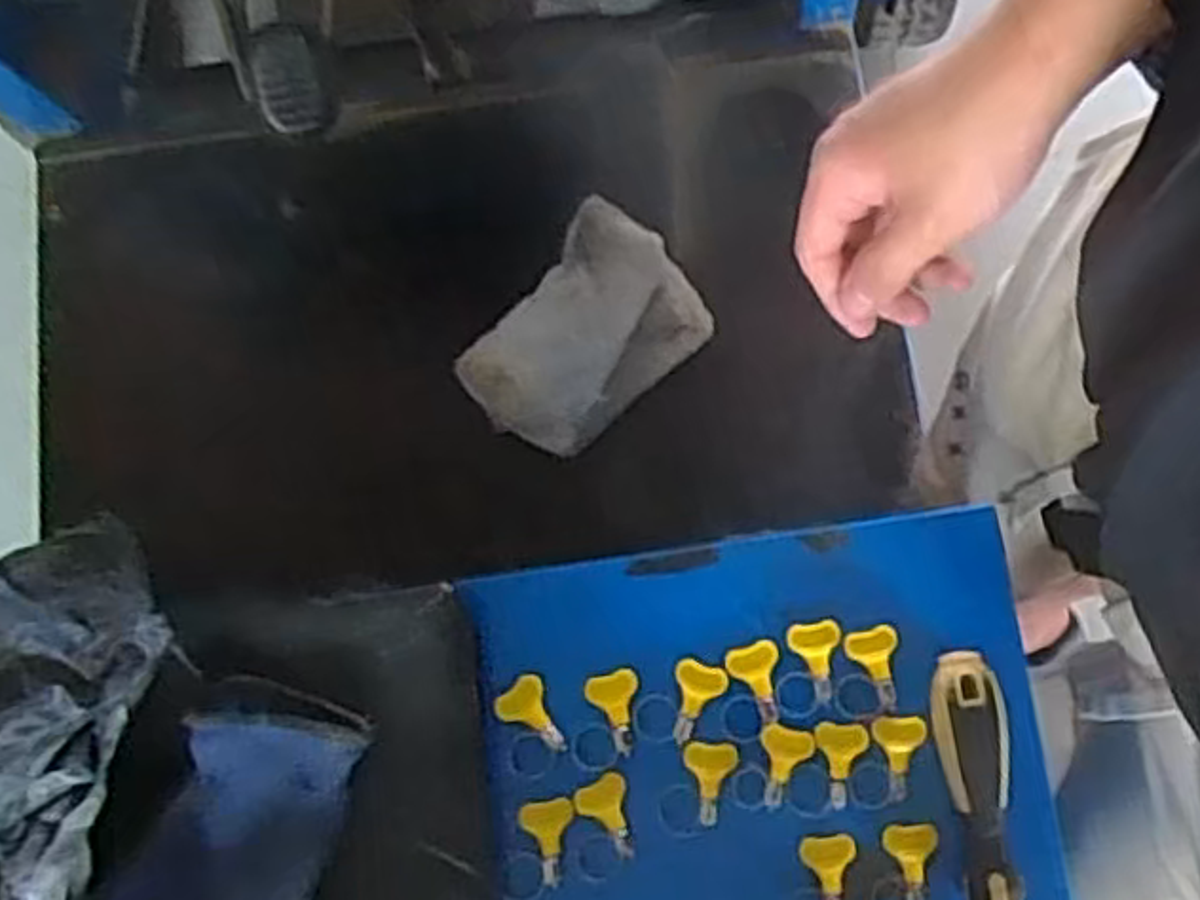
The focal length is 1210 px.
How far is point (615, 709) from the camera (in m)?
0.564
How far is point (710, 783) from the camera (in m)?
0.555
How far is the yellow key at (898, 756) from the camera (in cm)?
55.7
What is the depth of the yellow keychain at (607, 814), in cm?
55.5
